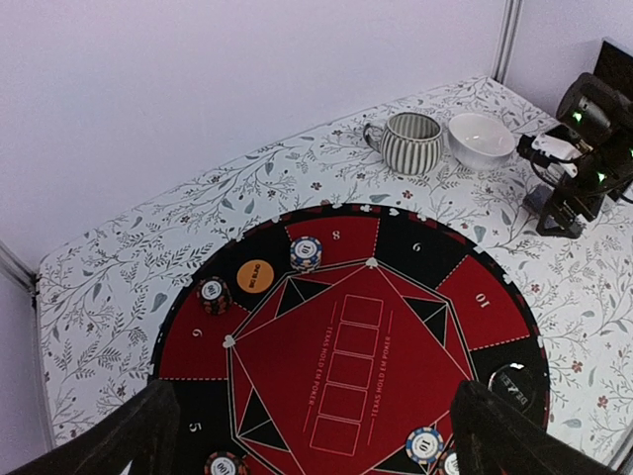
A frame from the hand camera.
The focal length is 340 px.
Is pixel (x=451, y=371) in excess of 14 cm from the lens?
yes
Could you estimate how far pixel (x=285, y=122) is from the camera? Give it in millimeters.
580 mm
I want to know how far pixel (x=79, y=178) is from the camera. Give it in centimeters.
44.0 cm
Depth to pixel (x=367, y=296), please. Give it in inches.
15.8 in
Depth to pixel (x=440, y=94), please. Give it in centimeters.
68.4 cm
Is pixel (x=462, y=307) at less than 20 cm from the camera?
no
